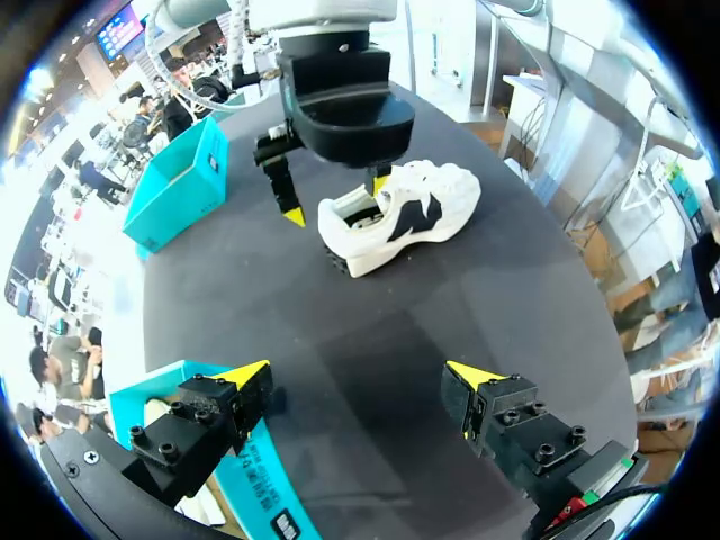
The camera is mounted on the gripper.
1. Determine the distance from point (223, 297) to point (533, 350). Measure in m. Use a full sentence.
Taking depth into account, point (223, 297) and point (533, 350) are 0.547 metres apart.
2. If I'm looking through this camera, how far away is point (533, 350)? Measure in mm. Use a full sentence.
In this image, the depth of point (533, 350) is roughly 279 millimetres.
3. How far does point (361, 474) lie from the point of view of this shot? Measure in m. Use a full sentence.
Point (361, 474) has a depth from the camera of 0.253 metres.
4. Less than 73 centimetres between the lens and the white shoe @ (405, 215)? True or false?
True
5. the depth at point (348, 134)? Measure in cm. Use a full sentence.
Point (348, 134) appears at a camera distance of 10.8 centimetres.
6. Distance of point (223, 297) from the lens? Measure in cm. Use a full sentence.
Point (223, 297) is at a depth of 40.4 centimetres.
